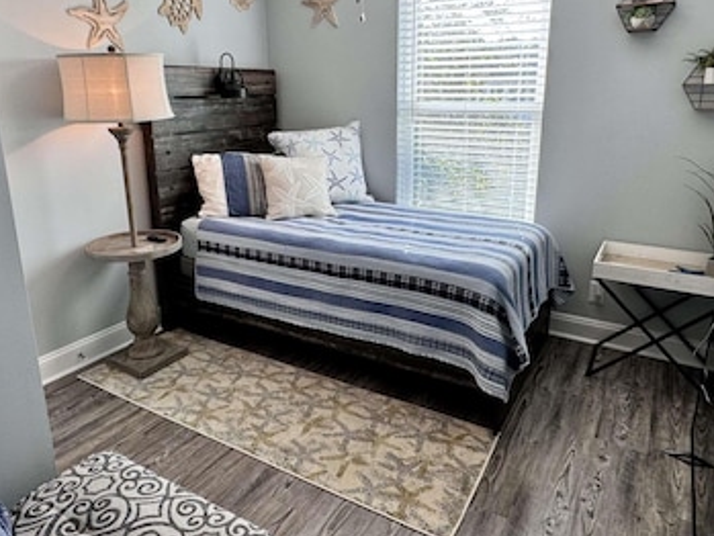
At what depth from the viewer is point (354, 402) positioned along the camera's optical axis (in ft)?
8.60

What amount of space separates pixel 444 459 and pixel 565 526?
49 cm

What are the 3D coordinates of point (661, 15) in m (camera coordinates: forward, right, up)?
(2.61, 1.52, 1.27)

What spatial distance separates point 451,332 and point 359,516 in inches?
32.8

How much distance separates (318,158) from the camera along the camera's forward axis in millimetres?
3328

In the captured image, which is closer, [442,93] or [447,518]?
[447,518]

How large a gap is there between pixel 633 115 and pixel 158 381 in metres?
2.84

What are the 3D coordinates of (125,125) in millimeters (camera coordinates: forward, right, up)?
(2815, -1232, 768)

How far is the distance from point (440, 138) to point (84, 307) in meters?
2.35

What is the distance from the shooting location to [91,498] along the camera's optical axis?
4.50 ft

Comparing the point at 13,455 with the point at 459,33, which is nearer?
the point at 13,455

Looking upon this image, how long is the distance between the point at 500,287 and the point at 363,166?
175cm

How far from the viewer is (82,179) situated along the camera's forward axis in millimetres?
2868

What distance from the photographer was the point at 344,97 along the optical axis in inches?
145

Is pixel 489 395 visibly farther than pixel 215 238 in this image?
No

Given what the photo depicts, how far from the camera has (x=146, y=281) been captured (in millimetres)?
2918

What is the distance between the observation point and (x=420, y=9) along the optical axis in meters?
3.27

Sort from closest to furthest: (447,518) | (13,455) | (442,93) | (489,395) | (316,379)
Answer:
(13,455), (447,518), (489,395), (316,379), (442,93)

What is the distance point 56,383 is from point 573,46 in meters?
3.28

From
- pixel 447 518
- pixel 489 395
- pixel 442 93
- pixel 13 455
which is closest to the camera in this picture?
pixel 13 455

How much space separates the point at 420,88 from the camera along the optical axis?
3412 millimetres

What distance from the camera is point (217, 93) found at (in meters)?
3.42

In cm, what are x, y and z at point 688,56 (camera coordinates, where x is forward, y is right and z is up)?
(264, 166, 107)
